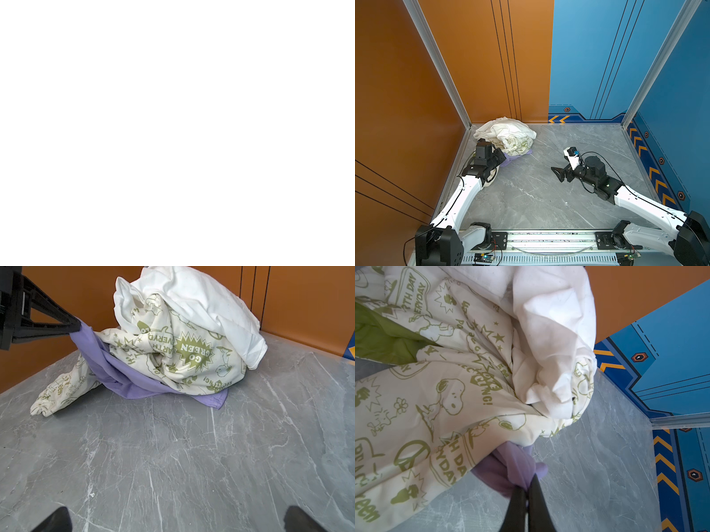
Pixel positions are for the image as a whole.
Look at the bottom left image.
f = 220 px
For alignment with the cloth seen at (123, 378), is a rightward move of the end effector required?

No

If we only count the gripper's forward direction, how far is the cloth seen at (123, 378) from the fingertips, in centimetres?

About 29.4cm, forward only.

